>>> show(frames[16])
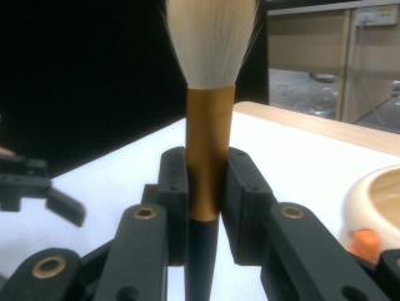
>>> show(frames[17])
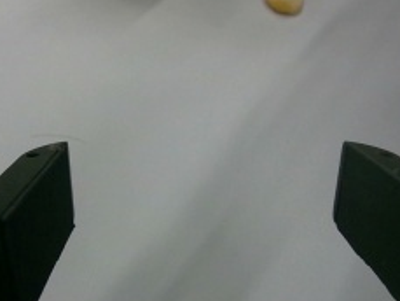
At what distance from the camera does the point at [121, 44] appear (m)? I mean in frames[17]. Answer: 0.246m.
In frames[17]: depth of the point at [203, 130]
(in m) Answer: 0.212m.
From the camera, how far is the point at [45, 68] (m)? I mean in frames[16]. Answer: 0.642m.
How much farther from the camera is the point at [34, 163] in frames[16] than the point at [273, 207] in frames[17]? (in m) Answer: 0.053m.
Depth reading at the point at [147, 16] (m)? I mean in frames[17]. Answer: 0.263m.
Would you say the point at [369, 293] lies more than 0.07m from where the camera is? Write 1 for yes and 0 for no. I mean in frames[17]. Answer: 1
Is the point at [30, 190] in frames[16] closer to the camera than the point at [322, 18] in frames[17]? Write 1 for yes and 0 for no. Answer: 1
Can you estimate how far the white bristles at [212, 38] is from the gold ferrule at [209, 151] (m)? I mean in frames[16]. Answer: 0.034m.
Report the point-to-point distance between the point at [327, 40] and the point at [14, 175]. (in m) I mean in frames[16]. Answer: 1.880m.
